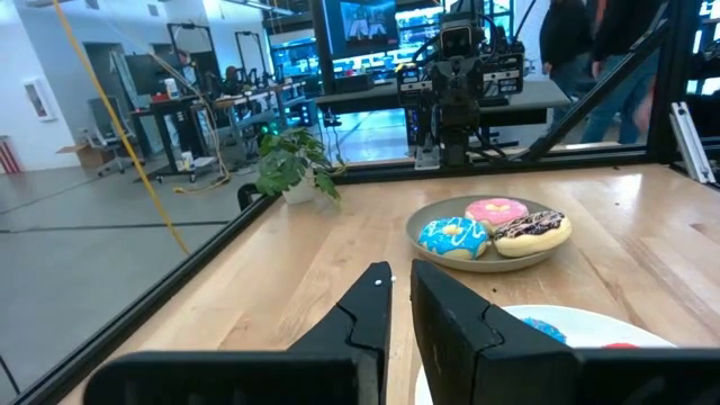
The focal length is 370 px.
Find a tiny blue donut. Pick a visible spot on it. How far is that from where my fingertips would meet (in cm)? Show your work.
Where the fingertips would meet: pixel (396, 270), depth ≈ 11.0 cm
Tiny blue donut: pixel (453, 236), depth ≈ 43.0 cm
Ahead = object depth − fingertip depth = 43.0 − 11.0 = 32.0 cm
Right of the fingertips ≈ 9.7 cm
Down from the fingertips ≈ 1.7 cm
Total distance = √(ahead² + right² + down²) = √(32.0² + 9.7² + 1.7²) = 33.5 cm
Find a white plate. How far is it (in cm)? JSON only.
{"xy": [591, 330], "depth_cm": 29.0}
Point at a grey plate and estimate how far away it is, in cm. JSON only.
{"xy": [491, 263], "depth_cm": 38.9}
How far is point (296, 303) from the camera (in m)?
0.404
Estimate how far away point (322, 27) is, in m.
1.167
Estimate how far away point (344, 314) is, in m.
0.071
